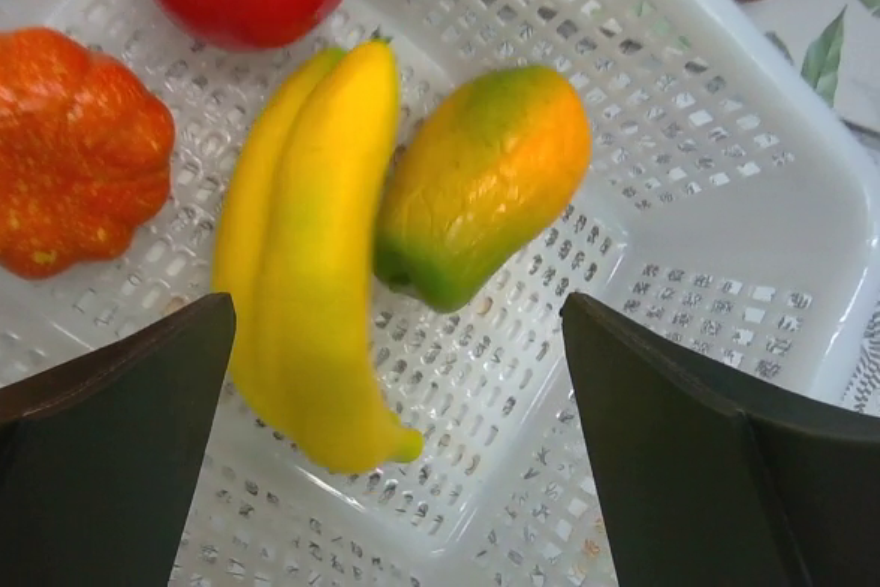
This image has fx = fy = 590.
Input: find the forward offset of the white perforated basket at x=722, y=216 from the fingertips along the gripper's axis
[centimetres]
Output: I'd say 9.0cm.
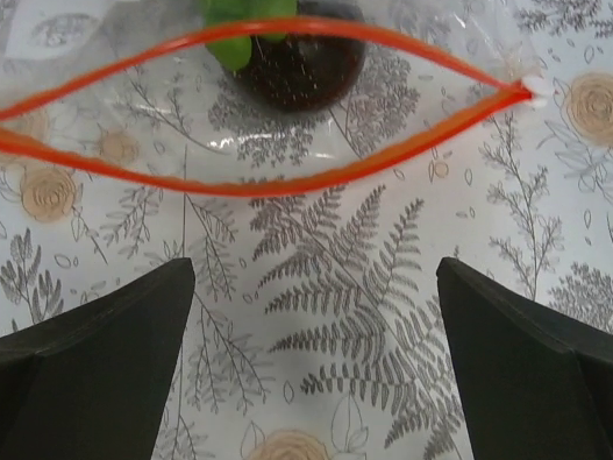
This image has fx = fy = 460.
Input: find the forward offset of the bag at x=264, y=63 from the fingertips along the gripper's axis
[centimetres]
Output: I'd say 7.9cm.
